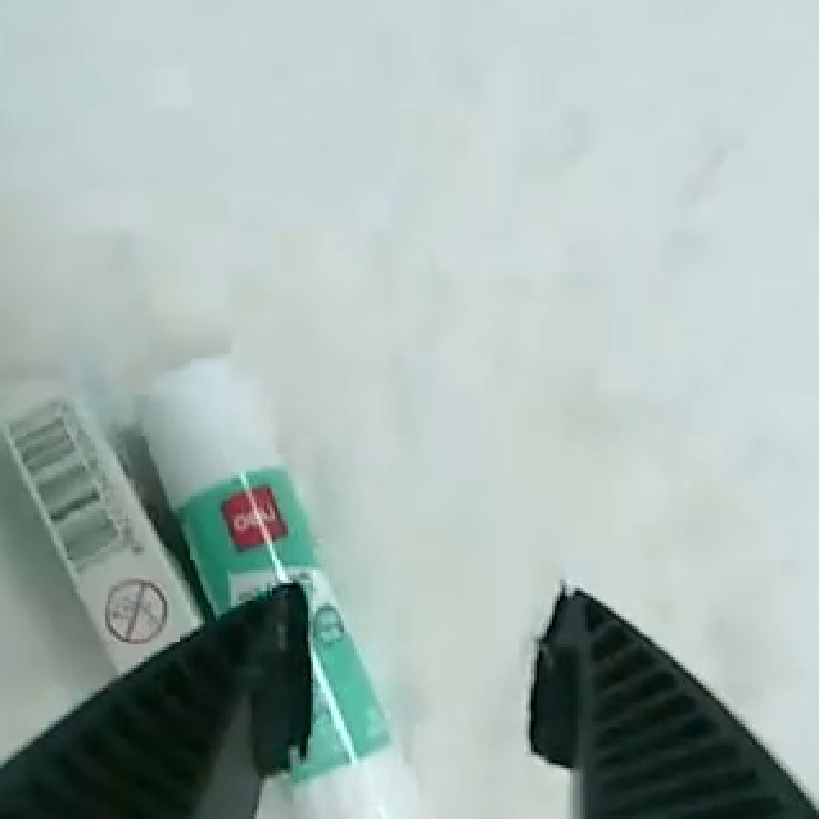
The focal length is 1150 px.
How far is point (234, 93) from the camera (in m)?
0.224
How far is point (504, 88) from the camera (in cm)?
22.2
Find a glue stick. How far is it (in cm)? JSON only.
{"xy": [260, 519], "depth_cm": 18.6}
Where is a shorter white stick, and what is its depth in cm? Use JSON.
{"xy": [86, 522], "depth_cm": 18.9}
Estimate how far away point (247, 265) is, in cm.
21.5
